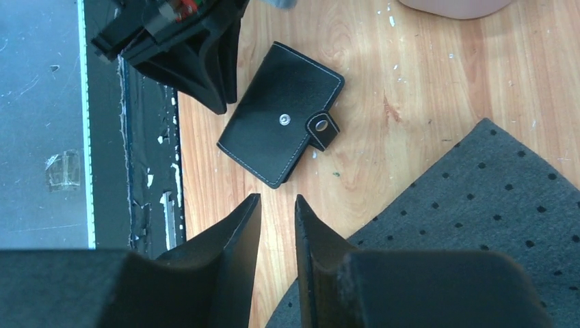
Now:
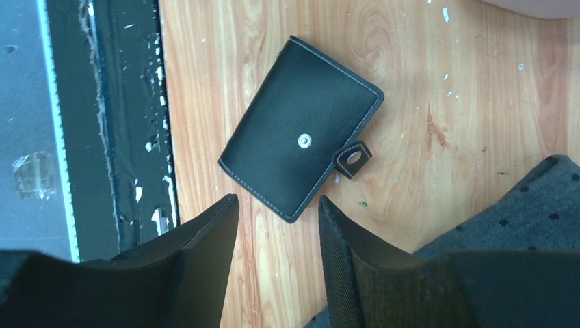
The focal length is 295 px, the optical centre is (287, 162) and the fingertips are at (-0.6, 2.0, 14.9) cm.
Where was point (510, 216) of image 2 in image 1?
[450, 169]
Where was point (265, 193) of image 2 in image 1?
[254, 165]
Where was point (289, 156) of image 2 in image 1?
[273, 133]
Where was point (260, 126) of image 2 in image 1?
[250, 112]
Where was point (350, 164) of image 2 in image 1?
[319, 131]
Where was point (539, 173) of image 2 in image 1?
[469, 133]
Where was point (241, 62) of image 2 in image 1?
[236, 66]
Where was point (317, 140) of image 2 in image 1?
[294, 118]
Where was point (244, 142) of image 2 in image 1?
[238, 126]
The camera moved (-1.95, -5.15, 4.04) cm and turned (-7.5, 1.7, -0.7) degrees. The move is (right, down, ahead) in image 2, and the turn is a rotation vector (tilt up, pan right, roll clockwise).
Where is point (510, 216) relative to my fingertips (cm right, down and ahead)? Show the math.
In image 1: (450, 169)
Lens distortion: small
Corrected for the turn = (450, 169) rotated by (7.5, -1.7, 0.7) degrees = (440, 132)
Shift in y = 132 - 216 = -84 px
Pixels from centre = 132 - 162 = -30 px
Depth = (focal length × move down - pixels from centre × move ahead) / shift = (295 × (-5.15) - (-30) × 4.04) / (-84) = (-1519.25 - (-121.2)) / (-84) = -1398.05 / (-84) = 16.6 cm
Right of the camera ≈ 12.7 cm
Down from the camera ≈ 3.1 cm
Offset = (right, down, depth) - fingertips = (12.7, 3.1, 16.6) - (-0.6, 2.0, 14.9) = (13.3, 1.1, 1.7) cm
Between the fingers? no
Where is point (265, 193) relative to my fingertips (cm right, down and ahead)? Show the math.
In image 1: (254, 165)
Lens distortion: small
Corrected for the turn = (254, 165) rotated by (7.5, -1.7, 0.7) degrees = (245, 126)
Shift in y = 126 - 193 = -67 px
Pixels from centre = 126 - 162 = -36 px
Depth = (focal length × move down - pixels from centre × move ahead) / shift = (295 × (-5.15) - (-36) × 4.04) / (-67) = (-1519.25 - (-145.44)) / (-67) = -1373.81 / (-67) = 20.5 cm
Right of the camera = (x - centre x) × depth / focal length = (265 - 287) × 20.5 / 295 = -1.5 cm
Down from the camera = (y - centre y) × depth / focal length = (193 - 162) × 20.5 / 295 = 2.2 cm
Offset = (right, down, depth) - fingertips = (-1.5, 2.2, 20.5) - (-0.6, 2.0, 14.9) = (-0.9, 0.2, 5.6) cm
Between the fingers? no
